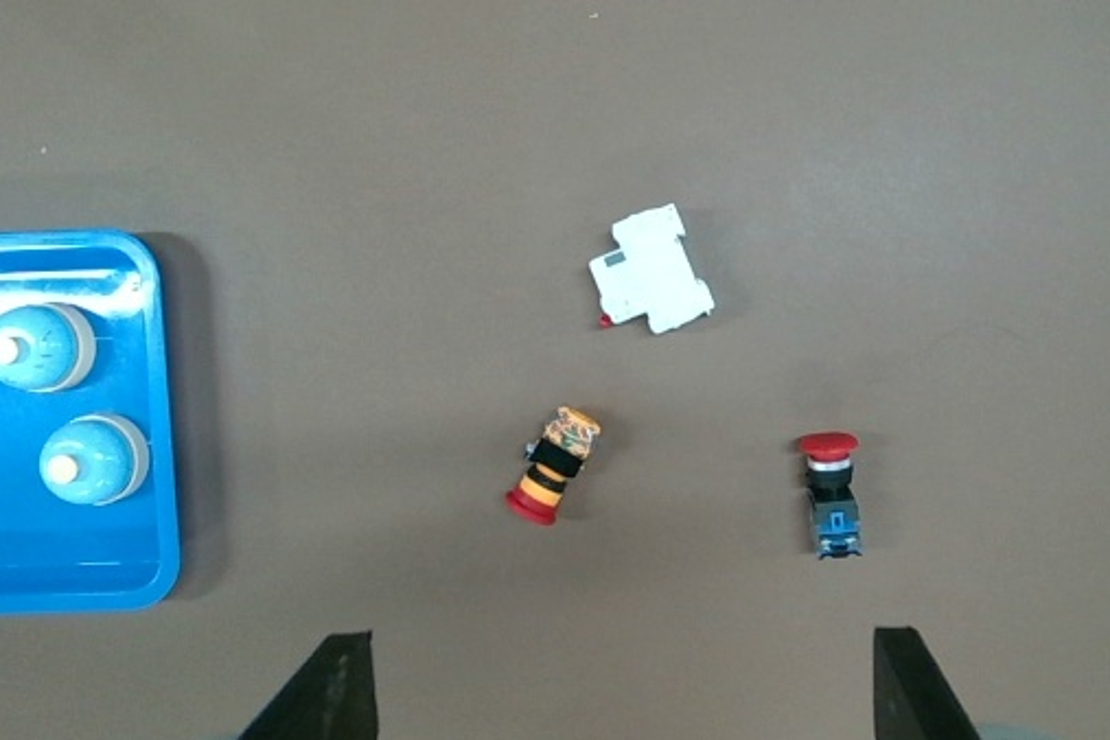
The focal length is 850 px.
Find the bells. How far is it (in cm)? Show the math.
Position in the image: (38, 349)
Endpoints: (36, 304), (42, 392)
Span in the image = sqrt((42 - 36)^2 + (392 - 304)^2) = 88 px
Actual span: about 6.0 cm
Depth = focal length * actual span / span in the image = 850 * 6.0 / 88 = 58.0 cm
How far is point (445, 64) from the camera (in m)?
0.582
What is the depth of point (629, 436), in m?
0.591
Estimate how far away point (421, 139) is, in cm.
58.6
